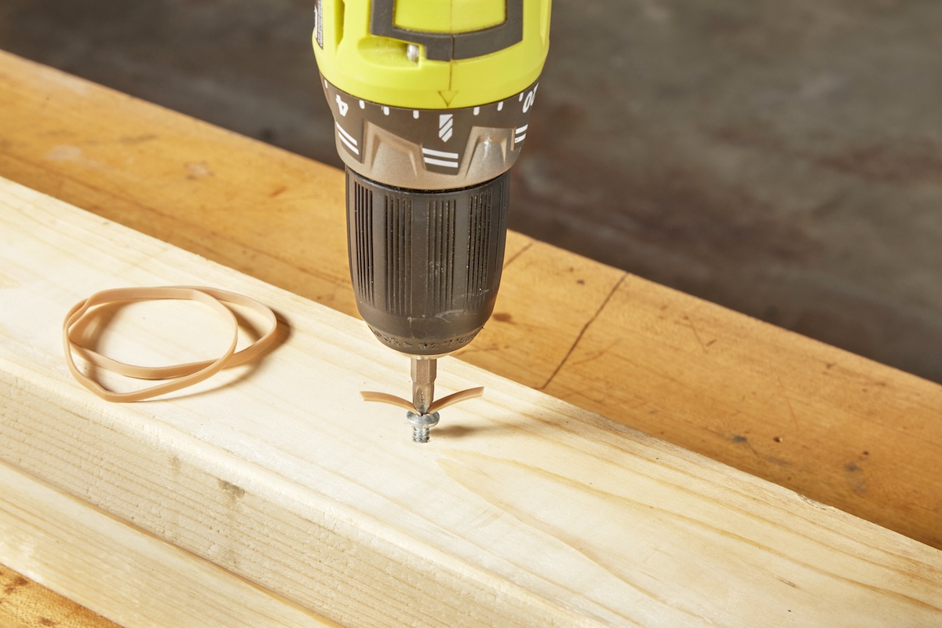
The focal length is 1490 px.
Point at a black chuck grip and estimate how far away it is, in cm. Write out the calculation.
Position in the image: (425, 260)
Endpoints: (425, 190), (425, 354)
Apparent size = 354 - 190 = 164 px
Actual size ≈ 4.2 cm
Distance = focal length * actual size / apparent size = 1490 * 4.2 / 164 = 38.2 cm
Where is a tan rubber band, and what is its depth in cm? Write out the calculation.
Position in the image: (164, 372)
Endpoints: (66, 353), (277, 325)
Apparent size = sqrt((277 - 66)^2 + (353 - 325)^2) = 213 px
Actual size ≈ 6.4 cm
Distance = focal length * actual size / apparent size = 1490 * 6.4 / 213 = 44.8 cm
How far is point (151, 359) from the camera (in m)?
0.452
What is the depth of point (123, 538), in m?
0.452
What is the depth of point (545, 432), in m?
0.438
